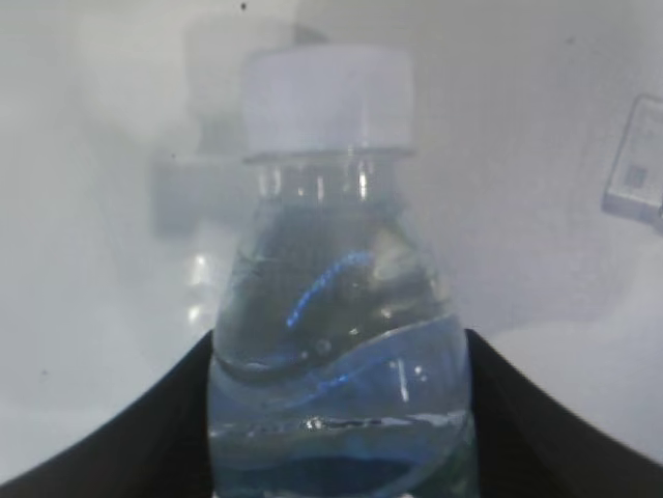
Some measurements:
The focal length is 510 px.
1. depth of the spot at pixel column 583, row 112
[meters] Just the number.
0.126
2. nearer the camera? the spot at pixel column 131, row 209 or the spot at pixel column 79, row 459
spot at pixel column 79, row 459
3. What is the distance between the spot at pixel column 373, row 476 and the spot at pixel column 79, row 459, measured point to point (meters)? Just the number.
0.045
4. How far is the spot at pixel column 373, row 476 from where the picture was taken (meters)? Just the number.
0.085
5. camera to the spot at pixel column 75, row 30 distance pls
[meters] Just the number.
0.126
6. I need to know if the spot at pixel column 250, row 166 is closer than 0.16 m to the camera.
yes
